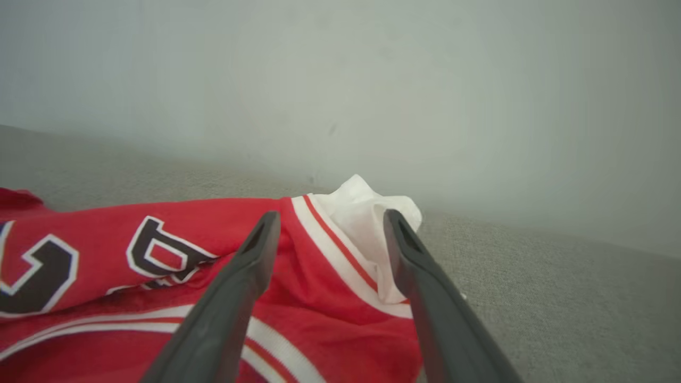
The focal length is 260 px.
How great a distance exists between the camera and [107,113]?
0.411m

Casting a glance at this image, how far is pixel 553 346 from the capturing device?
0.480ft

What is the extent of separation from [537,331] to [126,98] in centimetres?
56.2

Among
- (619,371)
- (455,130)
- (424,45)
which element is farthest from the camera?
(455,130)

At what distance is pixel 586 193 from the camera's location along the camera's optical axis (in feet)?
1.024

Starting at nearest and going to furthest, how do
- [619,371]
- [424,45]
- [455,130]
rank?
1. [619,371]
2. [424,45]
3. [455,130]

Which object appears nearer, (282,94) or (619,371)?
(619,371)

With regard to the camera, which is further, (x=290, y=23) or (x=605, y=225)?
(x=605, y=225)

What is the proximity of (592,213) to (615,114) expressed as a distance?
0.127m

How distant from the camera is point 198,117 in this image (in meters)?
0.380

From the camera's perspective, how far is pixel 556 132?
284 mm

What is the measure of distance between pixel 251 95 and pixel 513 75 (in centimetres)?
30.9

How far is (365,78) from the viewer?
0.301 m

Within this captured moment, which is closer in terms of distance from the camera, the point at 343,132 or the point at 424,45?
the point at 424,45

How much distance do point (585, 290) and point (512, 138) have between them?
18.1 centimetres

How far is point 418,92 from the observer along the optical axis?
29.6 centimetres

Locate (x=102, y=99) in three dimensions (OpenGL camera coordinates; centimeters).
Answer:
(-37.8, 17.9, -39.8)

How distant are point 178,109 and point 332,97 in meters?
0.237

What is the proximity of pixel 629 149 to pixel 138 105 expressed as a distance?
25.53 inches

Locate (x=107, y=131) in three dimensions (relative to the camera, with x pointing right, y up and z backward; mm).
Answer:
(-399, 137, -431)

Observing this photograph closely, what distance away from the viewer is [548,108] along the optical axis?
27.3 cm

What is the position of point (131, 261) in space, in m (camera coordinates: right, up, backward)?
(-0.115, -0.027, -0.140)

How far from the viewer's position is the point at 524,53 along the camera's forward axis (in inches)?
9.94
